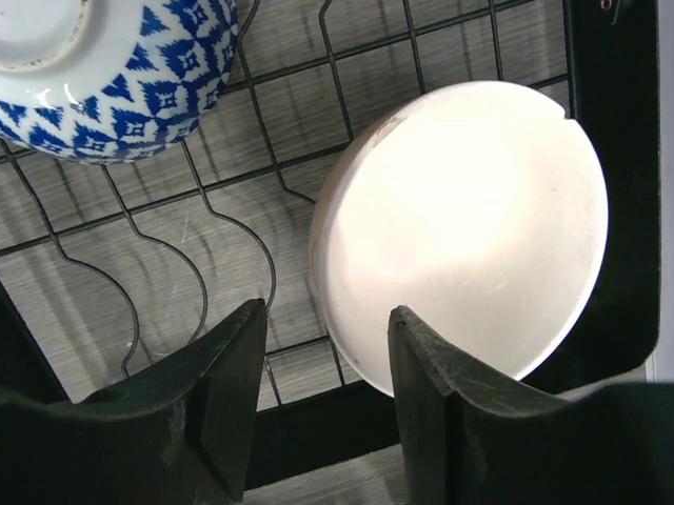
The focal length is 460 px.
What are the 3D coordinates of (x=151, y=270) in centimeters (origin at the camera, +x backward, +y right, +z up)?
(-23.6, -9.7, -1.0)

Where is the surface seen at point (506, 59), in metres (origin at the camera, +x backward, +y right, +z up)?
(-0.221, 0.082, 0.094)

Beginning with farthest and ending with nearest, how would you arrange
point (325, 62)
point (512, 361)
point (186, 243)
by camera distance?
point (186, 243) > point (325, 62) > point (512, 361)

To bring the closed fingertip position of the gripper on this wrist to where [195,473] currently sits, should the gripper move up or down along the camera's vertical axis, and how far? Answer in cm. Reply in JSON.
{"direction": "down", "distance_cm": 1.7}

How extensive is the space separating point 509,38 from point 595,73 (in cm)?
4.6

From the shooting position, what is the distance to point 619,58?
0.17 meters

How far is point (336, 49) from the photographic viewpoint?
8.31 inches

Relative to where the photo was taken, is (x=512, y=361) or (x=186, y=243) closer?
(x=512, y=361)

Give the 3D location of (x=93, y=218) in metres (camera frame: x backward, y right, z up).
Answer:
(-0.224, -0.121, 0.017)

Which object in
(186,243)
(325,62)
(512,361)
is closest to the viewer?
(512,361)

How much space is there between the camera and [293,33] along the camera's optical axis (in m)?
0.21

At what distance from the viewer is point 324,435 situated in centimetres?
22.2

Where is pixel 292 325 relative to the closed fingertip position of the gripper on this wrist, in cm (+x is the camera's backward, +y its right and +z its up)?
(-10.7, -2.1, -2.1)

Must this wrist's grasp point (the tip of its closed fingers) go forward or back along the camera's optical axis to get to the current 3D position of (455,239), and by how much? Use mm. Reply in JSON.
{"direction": "forward", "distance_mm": 32}

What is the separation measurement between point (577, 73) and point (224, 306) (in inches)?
8.10

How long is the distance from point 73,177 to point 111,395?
0.583 feet

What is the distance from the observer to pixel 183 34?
14.9 cm

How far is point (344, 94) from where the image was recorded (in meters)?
0.22

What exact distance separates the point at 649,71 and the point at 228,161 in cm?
17.6

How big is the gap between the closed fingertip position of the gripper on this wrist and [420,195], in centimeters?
6.5

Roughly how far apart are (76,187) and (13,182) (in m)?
0.03

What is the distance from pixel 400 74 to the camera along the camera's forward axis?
21.8 centimetres

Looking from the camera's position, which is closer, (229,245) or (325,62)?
(325,62)

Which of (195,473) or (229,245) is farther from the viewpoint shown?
(229,245)

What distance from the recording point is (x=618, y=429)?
0.117ft

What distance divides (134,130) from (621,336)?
0.757ft

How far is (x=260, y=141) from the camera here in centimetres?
22.1
